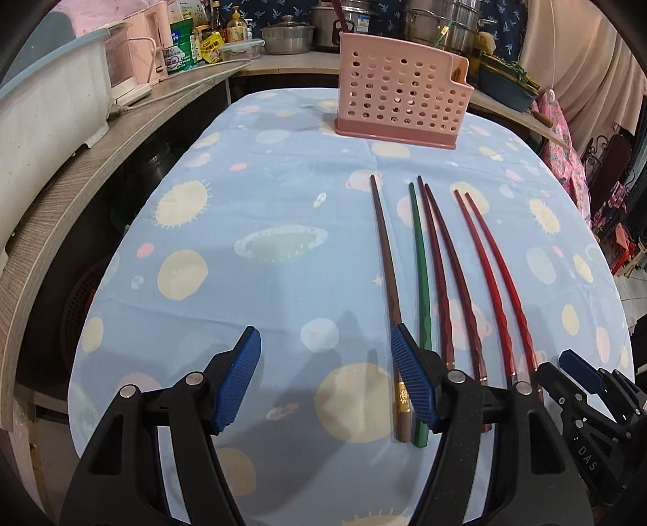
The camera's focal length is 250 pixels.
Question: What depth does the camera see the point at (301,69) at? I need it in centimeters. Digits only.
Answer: 47.2

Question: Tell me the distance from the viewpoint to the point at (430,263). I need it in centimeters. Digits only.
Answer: 18.9

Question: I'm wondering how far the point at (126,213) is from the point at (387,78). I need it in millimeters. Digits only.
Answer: 552

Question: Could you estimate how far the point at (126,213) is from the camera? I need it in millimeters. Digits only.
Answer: 410

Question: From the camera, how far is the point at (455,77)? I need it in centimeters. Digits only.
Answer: 25.3

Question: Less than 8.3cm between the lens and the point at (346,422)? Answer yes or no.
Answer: no

